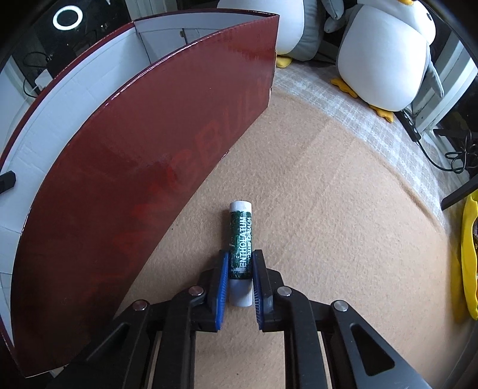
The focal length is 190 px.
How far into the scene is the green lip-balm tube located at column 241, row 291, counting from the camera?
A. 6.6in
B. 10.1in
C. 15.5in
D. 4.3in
D.
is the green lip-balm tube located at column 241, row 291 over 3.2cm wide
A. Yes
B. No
B.
